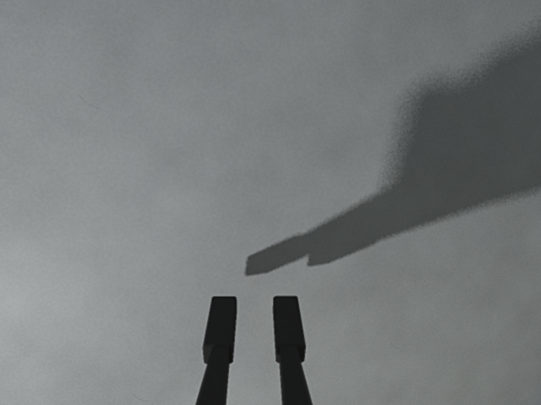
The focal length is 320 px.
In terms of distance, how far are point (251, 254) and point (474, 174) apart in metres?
0.10

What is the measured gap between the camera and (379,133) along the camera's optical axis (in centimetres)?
12.4

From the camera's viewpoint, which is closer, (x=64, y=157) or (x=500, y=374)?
(x=64, y=157)

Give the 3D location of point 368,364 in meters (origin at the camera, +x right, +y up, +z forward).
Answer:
(0.046, -0.076, 0.150)

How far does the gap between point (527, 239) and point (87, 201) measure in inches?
7.52

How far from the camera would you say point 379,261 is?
0.14m

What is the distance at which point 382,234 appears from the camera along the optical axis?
5.33 inches

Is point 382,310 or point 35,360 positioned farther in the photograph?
point 382,310

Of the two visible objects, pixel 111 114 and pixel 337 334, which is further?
pixel 337 334

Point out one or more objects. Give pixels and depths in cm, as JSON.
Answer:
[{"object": "tray", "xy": [270, 197], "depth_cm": 12.1}]

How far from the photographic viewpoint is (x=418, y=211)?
137 millimetres

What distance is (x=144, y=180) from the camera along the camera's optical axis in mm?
110

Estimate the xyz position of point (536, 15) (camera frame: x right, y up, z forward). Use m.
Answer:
(0.105, 0.074, 0.127)

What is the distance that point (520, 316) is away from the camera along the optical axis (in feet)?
0.54

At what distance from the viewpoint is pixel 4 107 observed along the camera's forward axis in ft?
0.32

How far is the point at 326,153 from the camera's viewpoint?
122 millimetres

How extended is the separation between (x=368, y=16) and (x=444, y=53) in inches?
1.34

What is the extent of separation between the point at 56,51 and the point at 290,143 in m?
0.08
